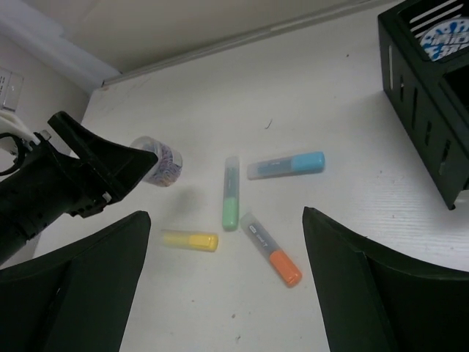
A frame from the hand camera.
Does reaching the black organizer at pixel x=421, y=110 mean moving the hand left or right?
right
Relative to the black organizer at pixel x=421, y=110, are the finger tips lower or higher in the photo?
lower
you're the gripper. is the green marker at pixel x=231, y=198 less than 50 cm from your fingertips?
yes
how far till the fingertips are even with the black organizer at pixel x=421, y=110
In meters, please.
~0.149 m
